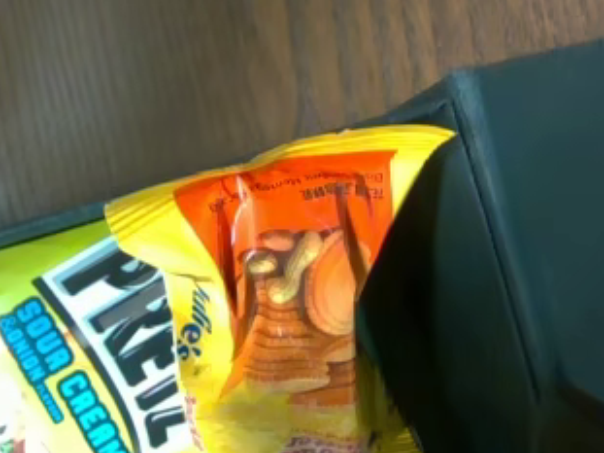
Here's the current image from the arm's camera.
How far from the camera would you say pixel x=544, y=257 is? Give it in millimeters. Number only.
140
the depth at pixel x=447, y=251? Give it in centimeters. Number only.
15.5
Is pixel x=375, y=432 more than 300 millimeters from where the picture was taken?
No
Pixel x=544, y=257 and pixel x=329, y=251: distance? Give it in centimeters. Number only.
4.7
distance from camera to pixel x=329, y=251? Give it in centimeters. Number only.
13.0
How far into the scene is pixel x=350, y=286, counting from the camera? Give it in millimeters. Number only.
132
